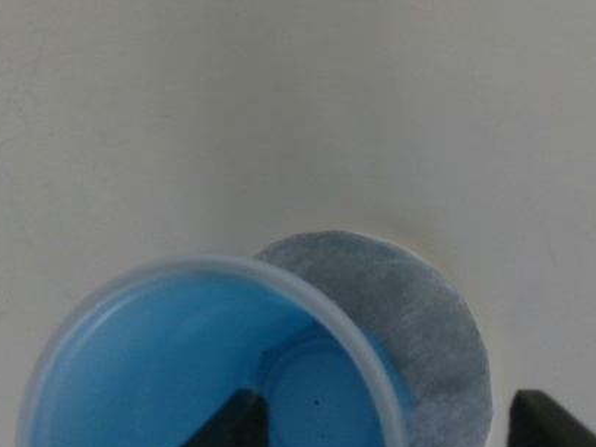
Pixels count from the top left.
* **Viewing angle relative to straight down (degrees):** 16
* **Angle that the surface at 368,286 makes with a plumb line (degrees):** 87
